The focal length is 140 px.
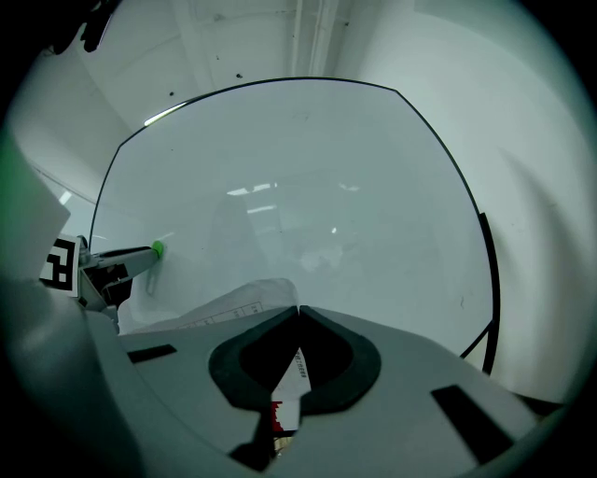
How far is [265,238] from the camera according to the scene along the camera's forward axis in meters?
0.200

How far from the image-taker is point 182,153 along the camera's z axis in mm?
238

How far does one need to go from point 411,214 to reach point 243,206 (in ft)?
0.957

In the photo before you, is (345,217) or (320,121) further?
(320,121)

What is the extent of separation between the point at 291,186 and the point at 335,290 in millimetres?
173

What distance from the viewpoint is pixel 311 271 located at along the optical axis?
0.191 metres

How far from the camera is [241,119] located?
0.852 feet

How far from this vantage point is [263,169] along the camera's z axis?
22.6 cm

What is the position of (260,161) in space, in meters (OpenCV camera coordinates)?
(-0.072, -0.135, 0.230)

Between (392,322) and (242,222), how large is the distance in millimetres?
278

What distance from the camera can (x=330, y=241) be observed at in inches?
7.93

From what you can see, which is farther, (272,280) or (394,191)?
(394,191)

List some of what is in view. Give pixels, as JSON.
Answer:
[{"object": "printed sheet", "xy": [234, 303]}, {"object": "magnet", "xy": [157, 249]}]

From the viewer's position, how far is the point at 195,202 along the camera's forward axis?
0.694 ft

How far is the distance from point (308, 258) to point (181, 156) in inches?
13.97

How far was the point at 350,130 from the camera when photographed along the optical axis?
25.6cm

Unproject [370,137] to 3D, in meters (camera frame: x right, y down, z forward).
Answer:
(0.155, -0.220, 0.254)

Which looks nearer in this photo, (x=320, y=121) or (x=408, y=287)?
(x=408, y=287)
